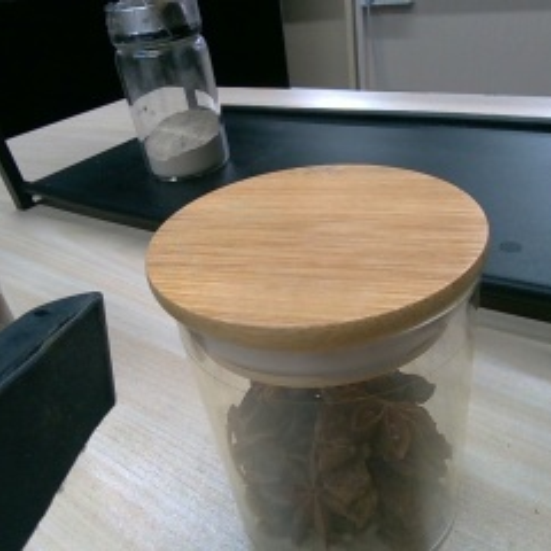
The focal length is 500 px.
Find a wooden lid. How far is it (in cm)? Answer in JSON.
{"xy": [320, 258], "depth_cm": 9.0}
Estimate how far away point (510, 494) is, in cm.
13.6
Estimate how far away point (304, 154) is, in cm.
35.1
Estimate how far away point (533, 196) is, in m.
0.256
